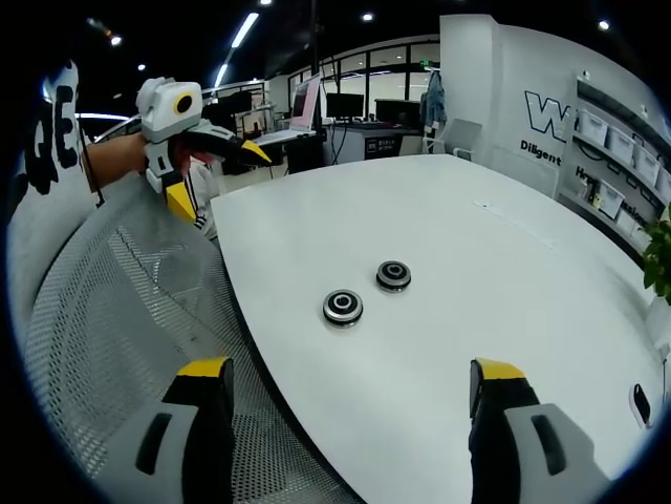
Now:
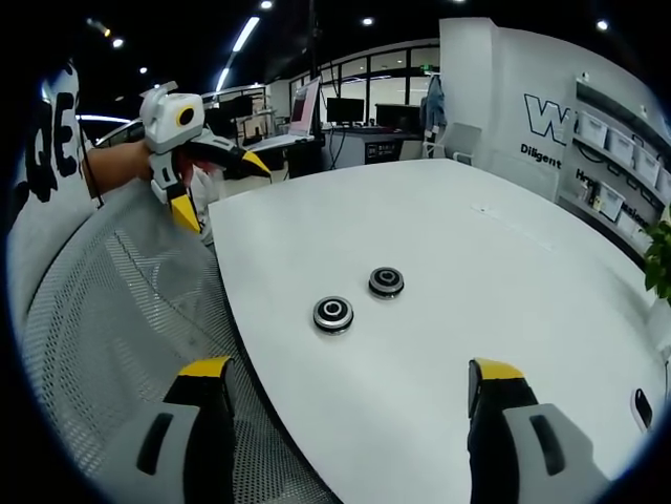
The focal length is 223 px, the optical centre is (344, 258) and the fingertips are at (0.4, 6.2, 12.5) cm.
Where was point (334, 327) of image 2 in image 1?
[344, 321]
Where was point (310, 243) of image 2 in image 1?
[316, 237]
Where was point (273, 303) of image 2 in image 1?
[280, 298]
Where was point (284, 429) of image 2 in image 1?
[296, 423]
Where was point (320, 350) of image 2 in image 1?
[329, 343]
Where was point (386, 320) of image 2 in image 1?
[393, 314]
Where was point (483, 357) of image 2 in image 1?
[485, 357]
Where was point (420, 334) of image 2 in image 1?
[427, 327]
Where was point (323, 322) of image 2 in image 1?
[333, 315]
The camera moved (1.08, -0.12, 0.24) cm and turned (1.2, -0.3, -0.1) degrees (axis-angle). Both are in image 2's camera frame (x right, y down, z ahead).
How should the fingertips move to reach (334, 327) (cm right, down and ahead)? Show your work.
Same point in image 1: (344, 321)
Lens distortion: small
Corrected for the turn = (344, 321) rotated by (-1.2, 0.3, 0.1) degrees = (345, 326)
Disparity in x = 345 - 334 = 11 px
Pixels from centre = 345 - 344 = 1 px
Depth = (focal length × move right - pixels from centre × move ahead) / disparity = (223 × 1.08 - 1 × 0.24) / 11 = (240.84 - 0.24) / 11 = 240.6 / 11 = 21.9 cm
Right of the camera ≈ -1.0 cm
Down from the camera ≈ 7.1 cm
From the fingertips = (right, down, depth) - fingertips = (-1.0, 7.1, 21.9) - (0.4, 6.2, 12.5) = (-1.4, 0.9, 9.4) cm
Between the fingers? no
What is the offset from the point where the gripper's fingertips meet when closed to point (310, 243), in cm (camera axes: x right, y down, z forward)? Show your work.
Same point in image 1: (316, 237)
Lens distortion: small
Corrected for the turn = (316, 237) rotated by (-1.2, 0.3, 0.1) degrees = (317, 242)
Disparity in x = 317 - 310 = 7 px, too small to triangulate
Depth ≈ 36.9 cm
Right of the camera = (x - centre x) × depth / focal length = (310 - 344) × 36.9 / 223 = -5.6 cm
Down from the camera = (y - centre y) × depth / focal length = (243 - 258) × 36.9 / 223 = -2.5 cm
From the fingertips = (right, down, depth) - fingertips = (-5.6, -2.5, 36.9) - (0.4, 6.2, 12.5) = (-6.0, -8.7, 24.4) cm
Between the fingers? no
